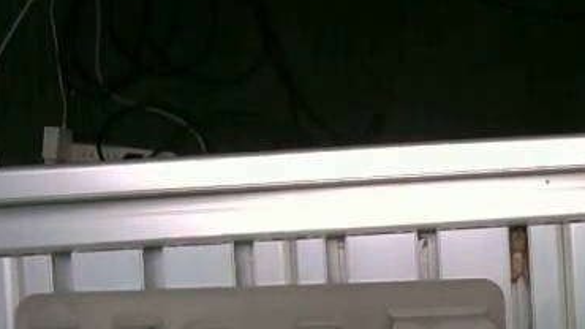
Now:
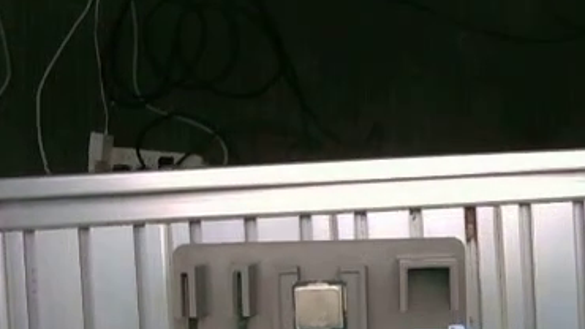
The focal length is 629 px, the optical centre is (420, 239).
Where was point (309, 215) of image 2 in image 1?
[250, 242]
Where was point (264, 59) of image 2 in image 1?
[247, 40]
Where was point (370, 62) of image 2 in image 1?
[370, 42]
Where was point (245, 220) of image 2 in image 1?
[146, 251]
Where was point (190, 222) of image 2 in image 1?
[54, 254]
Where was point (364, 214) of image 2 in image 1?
[342, 239]
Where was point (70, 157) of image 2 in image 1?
[26, 155]
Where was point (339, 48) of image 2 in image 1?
[333, 26]
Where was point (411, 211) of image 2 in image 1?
[421, 233]
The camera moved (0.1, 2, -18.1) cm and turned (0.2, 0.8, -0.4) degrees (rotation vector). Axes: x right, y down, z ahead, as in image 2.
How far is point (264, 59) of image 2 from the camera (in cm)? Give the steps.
In image 1: (247, 40)
Lens distortion: small
With the camera's turn undone = (247, 40) rotated by (-0.2, -0.8, 0.4) degrees = (239, 40)
Parallax in x = 239 - 264 = -25 px
Pixels from centre = 239 - 420 = -181 px
Depth = (focal length * move right - pixels from centre * move ahead) / parallax = (629 * 0.1 - (-181) * (-18.1)) / (-25) = (62.9 - 3276.1) / (-25) = -3213.2 / (-25) = 128.5 cm
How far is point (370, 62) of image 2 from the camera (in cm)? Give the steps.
In image 1: (370, 42)
Lens distortion: small
With the camera's turn undone = (370, 42) rotated by (-0.2, -0.8, 0.4) degrees = (363, 44)
Parallax in y = 44 - 62 = -18 px
Pixels from centre = 44 - 239 = -195 px
Depth = (focal length * move down - pixels from centre * move ahead) / parallax = (629 * 2 - (-195) * (-18.1)) / (-18) = (1258 - 3529.5) / (-18) = -2271.5 / (-18) = 126.2 cm
